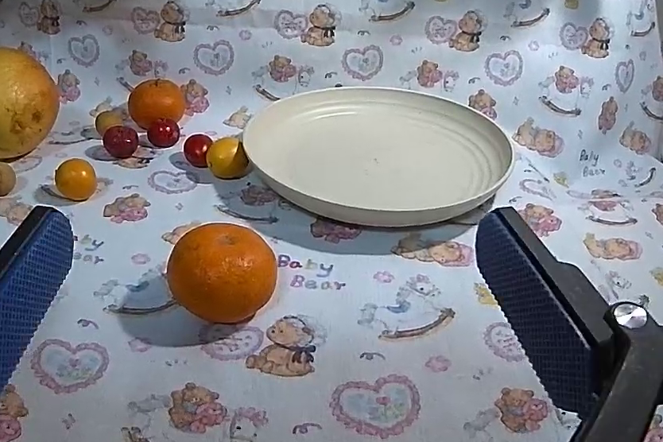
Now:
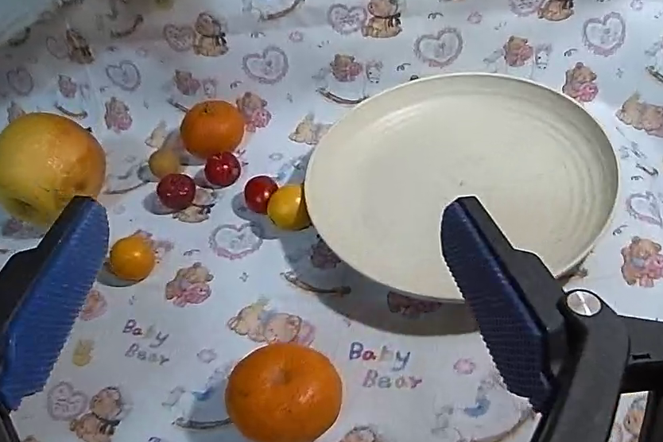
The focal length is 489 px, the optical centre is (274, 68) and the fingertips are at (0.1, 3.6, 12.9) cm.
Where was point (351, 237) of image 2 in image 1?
[285, 173]
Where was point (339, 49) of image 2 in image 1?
[279, 51]
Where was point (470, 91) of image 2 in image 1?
[388, 99]
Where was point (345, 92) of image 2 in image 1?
[278, 91]
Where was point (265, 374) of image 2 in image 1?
[212, 235]
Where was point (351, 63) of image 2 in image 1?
[287, 66]
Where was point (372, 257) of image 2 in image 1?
[299, 195]
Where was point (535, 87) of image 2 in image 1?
[446, 102]
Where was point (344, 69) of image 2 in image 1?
[280, 70]
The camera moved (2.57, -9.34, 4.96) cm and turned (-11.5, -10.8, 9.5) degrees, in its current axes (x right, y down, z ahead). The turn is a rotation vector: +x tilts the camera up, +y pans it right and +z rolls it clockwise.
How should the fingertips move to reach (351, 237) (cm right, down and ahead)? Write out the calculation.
In image 1: (285, 173)
Lens distortion: small
Without the rotation = (285, 173) rotated by (11.5, 10.8, -9.5) degrees = (387, 64)
Shift in y = 64 − 237 = -173 px
Pixels from centre = 64 − 68 = -4 px
Depth = (focal length × move down − pixels from centre × move ahead) ÷ shift = (489 × (-9.34) − (-4) × 4.96) ÷ (-173) = (-4567.26 − (-19.84)) ÷ (-173) = -4547.42 ÷ (-173) = 26.3 cm
Right of the camera ≈ 4.4 cm
Down from the camera ≈ 9.6 cm
Offset = (right, down, depth) − fingertips = (4.4, 9.6, 26.3) − (0.1, 3.6, 12.9) = (4.3, 6.0, 13.4) cm
If I closed now, would that point be between the fingertips? no
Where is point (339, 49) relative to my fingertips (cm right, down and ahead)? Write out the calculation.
In image 1: (279, 51)
Lens distortion: small
Without the rotation = (279, 51) rotated by (11.5, 10.8, -9.5) degrees = (362, -59)
Shift in y = -59 − 49 = -108 px
Pixels from centre = -59 − 68 = -127 px
Depth = (focal length × move down − pixels from centre × move ahead) ÷ shift = (489 × (-9.34) − (-127) × 4.96) ÷ (-108) = (-4567.26 − (-629.92)) ÷ (-108) = -3937.34 ÷ (-108) = 36.5 cm
Right of the camera = (x − centre x) × depth ÷ focal length = (339 − 274) × 36.5 ÷ 489 = 4.9 cm
Down from the camera = (y − centre y) × depth ÷ focal length = (49 − 68) × 36.5 ÷ 489 = -1.4 cm
Offset = (right, down, depth) − fingertips = (4.9, -1.4, 36.5) − (0.1, 3.6, 12.9) = (4.8, -5.0, 23.6) cm
If I closed now, would that point be between the fingertips? no
